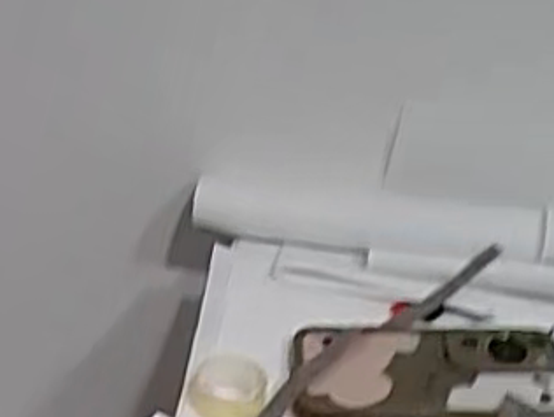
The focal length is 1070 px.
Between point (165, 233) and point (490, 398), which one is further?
point (165, 233)

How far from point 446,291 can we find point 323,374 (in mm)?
121

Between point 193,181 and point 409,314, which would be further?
point 193,181

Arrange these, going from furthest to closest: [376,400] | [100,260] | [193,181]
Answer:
[100,260], [193,181], [376,400]

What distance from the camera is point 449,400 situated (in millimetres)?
602

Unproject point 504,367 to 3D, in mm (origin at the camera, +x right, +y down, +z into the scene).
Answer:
(136, 95, 628)

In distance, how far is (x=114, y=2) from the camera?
0.375m

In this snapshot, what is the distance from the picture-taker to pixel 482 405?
1.968 ft

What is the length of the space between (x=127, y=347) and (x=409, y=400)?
0.344m

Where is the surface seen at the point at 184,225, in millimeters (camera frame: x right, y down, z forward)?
(-63, 12, 742)

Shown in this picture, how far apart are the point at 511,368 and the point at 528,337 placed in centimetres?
2.7

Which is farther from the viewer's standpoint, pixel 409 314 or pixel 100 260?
pixel 100 260

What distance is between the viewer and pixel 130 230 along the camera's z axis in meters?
0.815

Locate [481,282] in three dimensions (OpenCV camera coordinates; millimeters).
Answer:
(134, 49, 696)

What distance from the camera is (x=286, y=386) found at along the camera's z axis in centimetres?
59.5

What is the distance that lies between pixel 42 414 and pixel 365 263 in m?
0.375

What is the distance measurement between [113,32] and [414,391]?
29.9 cm

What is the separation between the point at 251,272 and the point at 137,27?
0.379 meters

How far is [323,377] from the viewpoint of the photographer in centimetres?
60.7

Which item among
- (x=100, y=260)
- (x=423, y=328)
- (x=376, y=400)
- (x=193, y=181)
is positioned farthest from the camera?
(x=100, y=260)

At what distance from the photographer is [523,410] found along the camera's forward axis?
23.51 inches

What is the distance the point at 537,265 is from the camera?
69.3 centimetres

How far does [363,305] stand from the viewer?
69.0 cm
